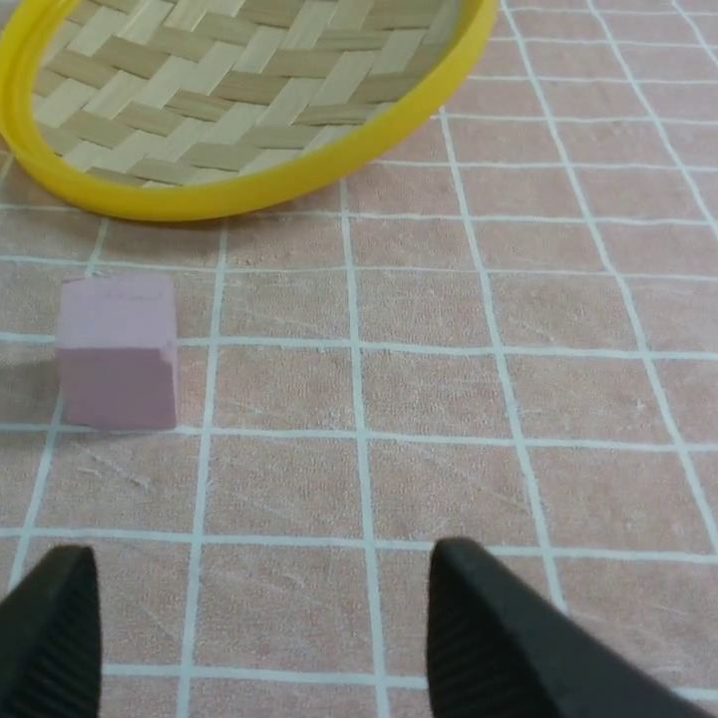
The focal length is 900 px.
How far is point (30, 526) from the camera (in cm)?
25.8
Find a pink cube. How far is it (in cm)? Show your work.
Position in the image: (115, 325)
Edge pixels: (116, 276), (116, 430)
Apparent size = 430 - 276 = 154 px
Physical size ~ 4.8 cm
Depth = focal length * physical size / apparent size = 900 * 4.8 / 154 = 28.1 cm
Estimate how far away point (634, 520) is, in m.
0.26
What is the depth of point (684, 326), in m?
0.31
